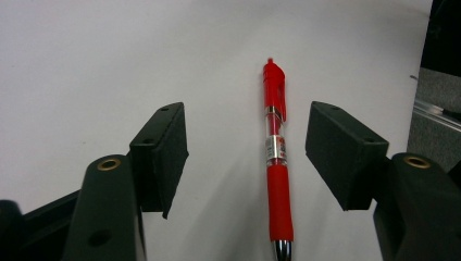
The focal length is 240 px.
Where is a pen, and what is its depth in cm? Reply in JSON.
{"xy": [281, 225], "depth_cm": 11.5}
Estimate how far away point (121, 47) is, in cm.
19.6
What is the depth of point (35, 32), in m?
0.20
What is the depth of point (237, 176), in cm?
13.6
